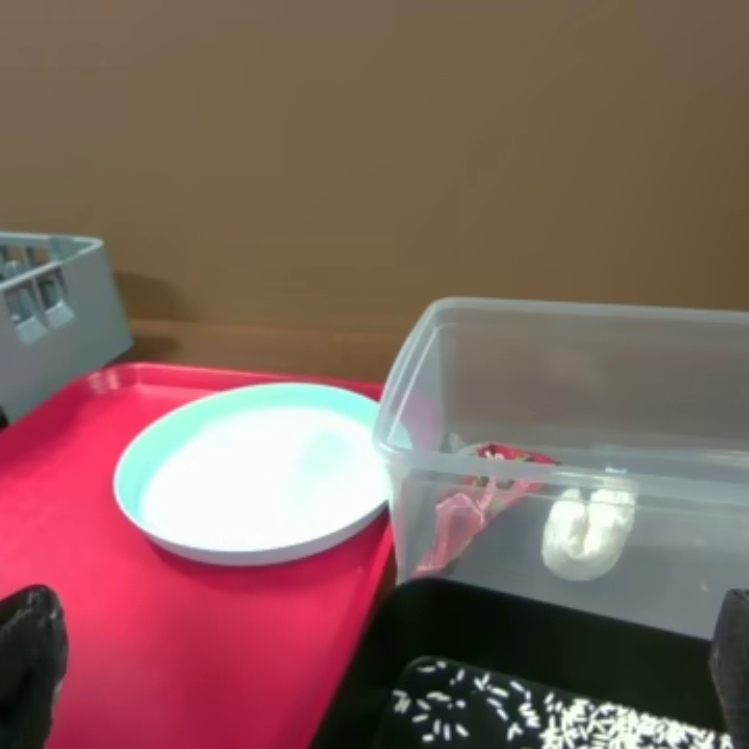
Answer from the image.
How far is the plate at 250,479 from the end effector fingertips in cm?
Answer: 35.5
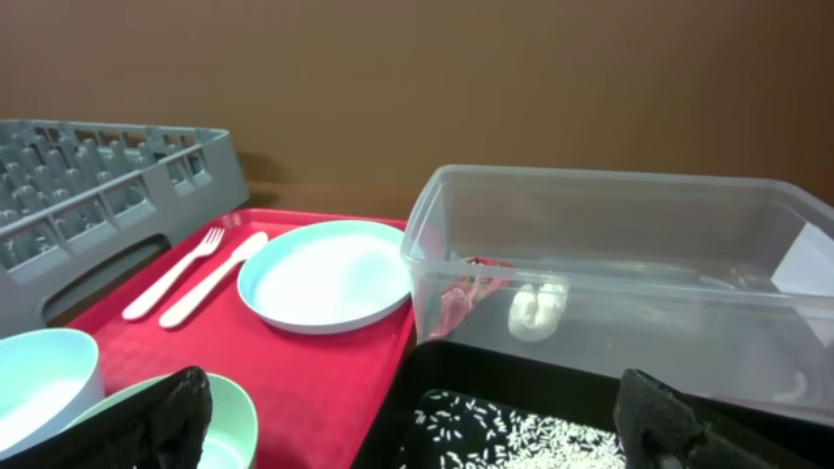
How far is the bowl at 50,377 from the end effector fingertips in cm?
Answer: 35.5
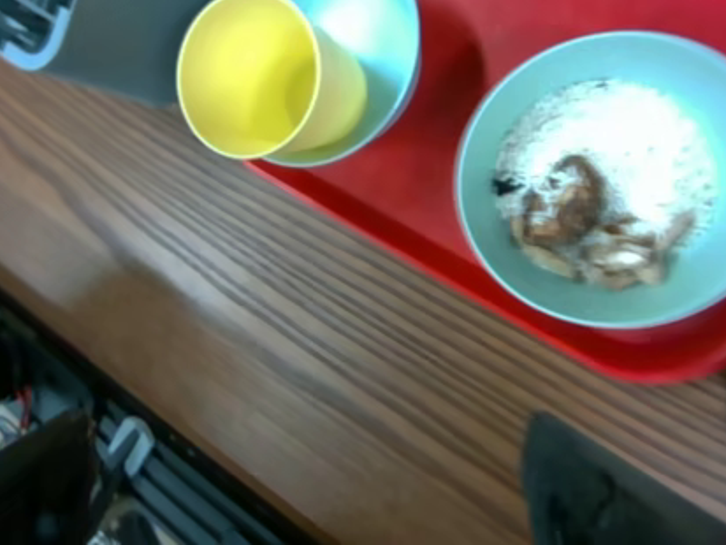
How far is the bowl at 658,60 from the end effector fingertips in cm?
Answer: 22.5
